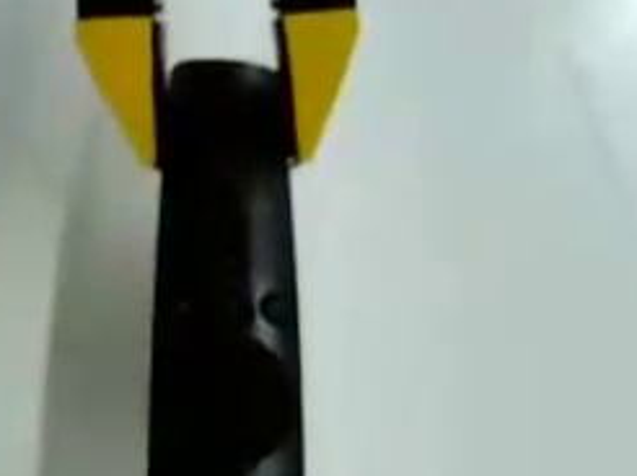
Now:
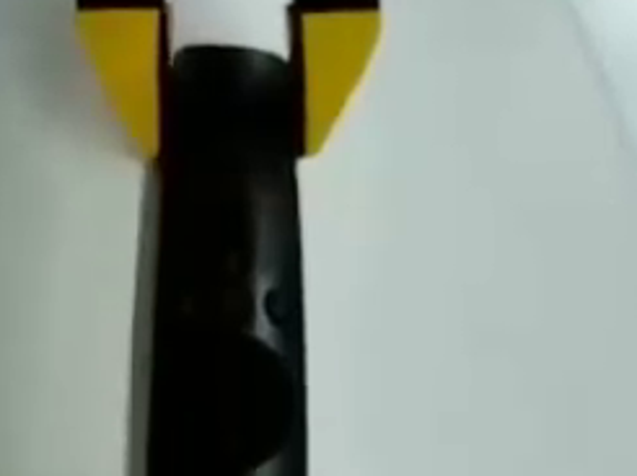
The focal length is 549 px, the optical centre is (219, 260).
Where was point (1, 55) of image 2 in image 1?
hidden
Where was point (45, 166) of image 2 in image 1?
hidden
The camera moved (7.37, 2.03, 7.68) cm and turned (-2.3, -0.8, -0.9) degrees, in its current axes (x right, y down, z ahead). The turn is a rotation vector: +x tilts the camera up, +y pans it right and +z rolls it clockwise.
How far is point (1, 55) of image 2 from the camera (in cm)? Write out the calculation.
Match in image 1: hidden, so can't triangulate
Depth ≈ 16.2 cm
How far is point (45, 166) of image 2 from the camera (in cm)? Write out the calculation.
Match in image 1: hidden, so can't triangulate
Depth ≈ 15.2 cm
